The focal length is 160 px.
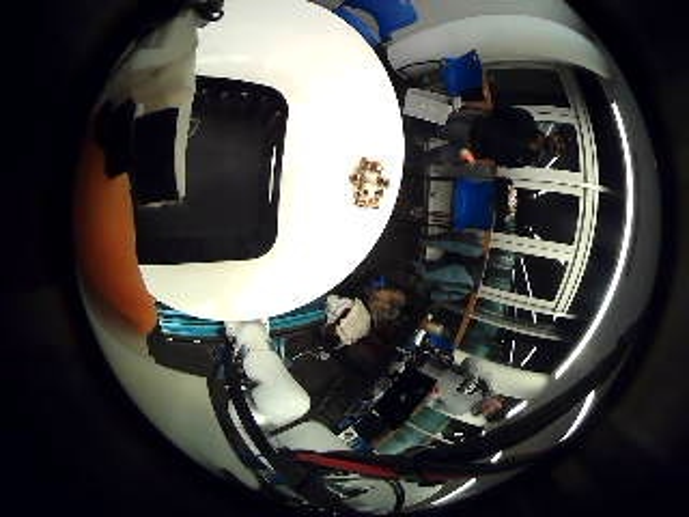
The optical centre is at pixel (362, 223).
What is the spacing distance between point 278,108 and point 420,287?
1.80m

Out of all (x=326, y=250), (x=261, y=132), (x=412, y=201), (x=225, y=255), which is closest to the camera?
(x=225, y=255)

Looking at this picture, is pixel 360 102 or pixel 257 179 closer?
pixel 257 179

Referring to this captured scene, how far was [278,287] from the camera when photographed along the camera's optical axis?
0.38 metres

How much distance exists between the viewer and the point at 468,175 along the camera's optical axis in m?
2.09

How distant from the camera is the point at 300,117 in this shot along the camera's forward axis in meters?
0.37

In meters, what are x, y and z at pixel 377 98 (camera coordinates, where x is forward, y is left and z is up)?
(0.547, -0.047, 0.481)

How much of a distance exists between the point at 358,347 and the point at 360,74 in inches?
93.41

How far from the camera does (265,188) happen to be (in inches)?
11.23

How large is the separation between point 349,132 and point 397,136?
0.855 feet

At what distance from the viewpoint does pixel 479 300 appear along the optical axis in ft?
8.43

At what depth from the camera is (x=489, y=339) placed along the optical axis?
3.27 meters

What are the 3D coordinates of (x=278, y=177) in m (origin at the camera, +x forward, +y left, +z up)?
(0.245, 0.146, 0.069)

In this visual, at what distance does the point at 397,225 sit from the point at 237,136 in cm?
189.6

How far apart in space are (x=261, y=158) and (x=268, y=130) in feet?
0.21

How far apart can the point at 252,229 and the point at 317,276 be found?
0.24 m

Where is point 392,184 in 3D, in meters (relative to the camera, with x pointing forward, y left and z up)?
(0.667, -0.114, 0.147)

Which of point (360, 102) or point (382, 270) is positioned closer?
point (360, 102)

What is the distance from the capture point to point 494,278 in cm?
238.7

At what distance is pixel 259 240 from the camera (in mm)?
283

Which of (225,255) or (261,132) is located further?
(261,132)

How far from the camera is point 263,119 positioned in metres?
0.28

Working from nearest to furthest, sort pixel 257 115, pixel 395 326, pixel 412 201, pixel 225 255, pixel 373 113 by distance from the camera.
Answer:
pixel 225 255 → pixel 257 115 → pixel 373 113 → pixel 395 326 → pixel 412 201
